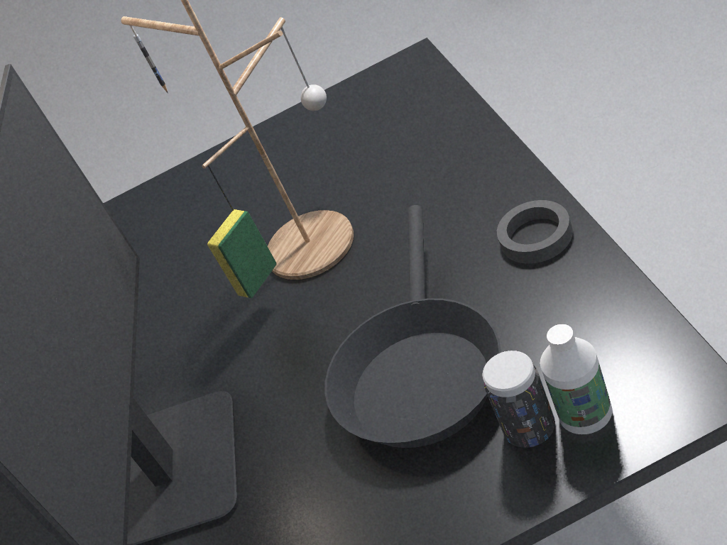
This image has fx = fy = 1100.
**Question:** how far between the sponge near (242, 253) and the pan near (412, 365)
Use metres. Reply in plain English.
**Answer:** I get 0.30 m.

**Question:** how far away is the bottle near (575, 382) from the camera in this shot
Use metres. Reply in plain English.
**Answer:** Its depth is about 1.26 m.

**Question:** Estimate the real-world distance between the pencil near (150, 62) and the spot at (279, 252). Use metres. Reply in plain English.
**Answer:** Around 0.36 m, point to point.

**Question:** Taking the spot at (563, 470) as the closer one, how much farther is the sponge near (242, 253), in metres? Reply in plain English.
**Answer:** by 0.28 m

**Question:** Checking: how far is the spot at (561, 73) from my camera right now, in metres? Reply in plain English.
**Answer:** The depth is 3.02 m.

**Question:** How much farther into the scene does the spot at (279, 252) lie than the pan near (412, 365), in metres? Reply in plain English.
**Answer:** 0.25 m farther.

